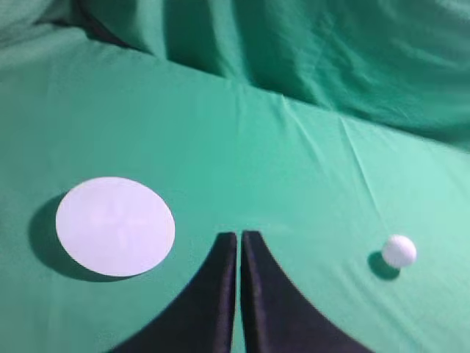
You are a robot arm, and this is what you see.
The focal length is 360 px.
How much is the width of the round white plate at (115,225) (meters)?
0.115 m.
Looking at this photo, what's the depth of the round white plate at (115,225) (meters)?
0.367 m.
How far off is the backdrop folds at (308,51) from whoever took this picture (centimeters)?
69.9 cm.
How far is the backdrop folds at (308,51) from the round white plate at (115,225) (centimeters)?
50.6 cm.
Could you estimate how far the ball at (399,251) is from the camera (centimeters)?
43.4 cm.
